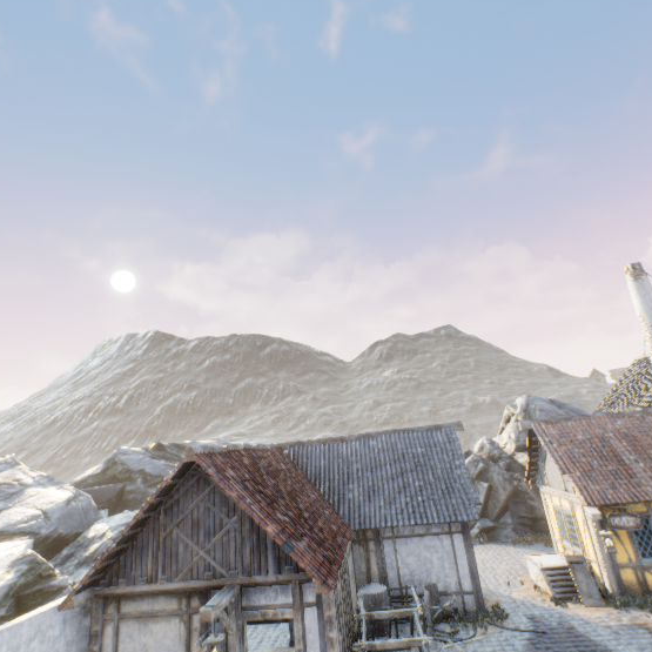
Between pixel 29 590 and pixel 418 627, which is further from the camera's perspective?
pixel 29 590

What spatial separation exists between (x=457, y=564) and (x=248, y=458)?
8.06m

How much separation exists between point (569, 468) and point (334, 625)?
10464 millimetres

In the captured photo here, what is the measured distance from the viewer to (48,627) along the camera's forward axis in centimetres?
841

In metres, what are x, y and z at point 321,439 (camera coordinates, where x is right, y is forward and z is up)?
(-0.19, 16.11, -4.97)

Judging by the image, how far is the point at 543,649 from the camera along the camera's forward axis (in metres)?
10.1

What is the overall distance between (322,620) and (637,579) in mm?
11083

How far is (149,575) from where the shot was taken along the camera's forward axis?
888 centimetres

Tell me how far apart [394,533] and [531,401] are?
14.9 meters

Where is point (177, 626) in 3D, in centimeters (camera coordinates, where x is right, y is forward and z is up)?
(-342, 876, -701)

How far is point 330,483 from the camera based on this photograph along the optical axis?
1447 centimetres

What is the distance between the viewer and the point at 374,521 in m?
12.9

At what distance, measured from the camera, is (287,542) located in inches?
320

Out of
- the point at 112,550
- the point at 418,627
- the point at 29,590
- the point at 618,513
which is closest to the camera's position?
the point at 112,550

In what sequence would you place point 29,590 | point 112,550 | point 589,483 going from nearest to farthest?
point 112,550
point 29,590
point 589,483

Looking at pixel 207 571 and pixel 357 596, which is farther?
pixel 357 596

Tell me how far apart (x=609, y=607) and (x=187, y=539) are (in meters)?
13.2

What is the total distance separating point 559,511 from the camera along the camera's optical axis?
49.8ft

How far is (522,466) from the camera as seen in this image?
21560 mm

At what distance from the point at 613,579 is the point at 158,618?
13.8 m

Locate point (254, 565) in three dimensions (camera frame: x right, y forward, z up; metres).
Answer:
(-1.64, 8.66, -5.54)

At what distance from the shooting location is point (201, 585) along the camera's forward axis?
8.65 metres

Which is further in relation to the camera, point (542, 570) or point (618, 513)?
point (542, 570)
